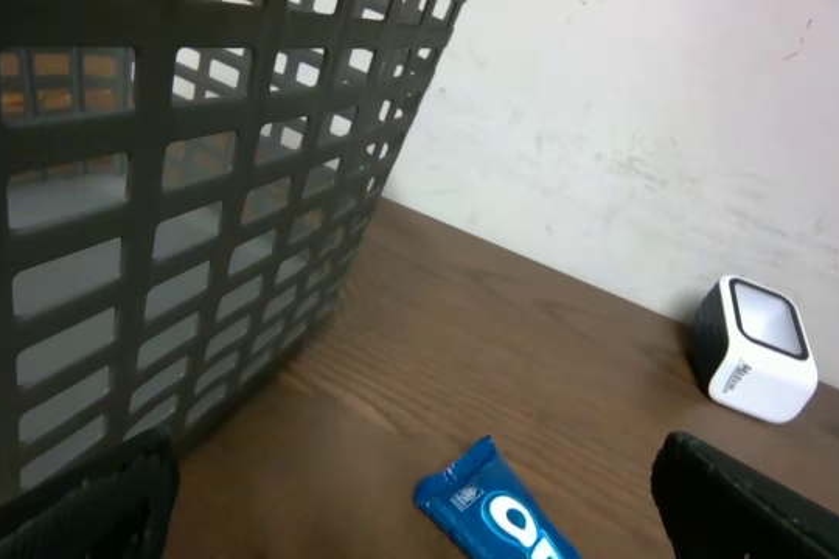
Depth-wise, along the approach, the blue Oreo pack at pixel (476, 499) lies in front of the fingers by 12.2 cm.
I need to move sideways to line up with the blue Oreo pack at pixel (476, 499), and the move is 3.5 cm to the right.
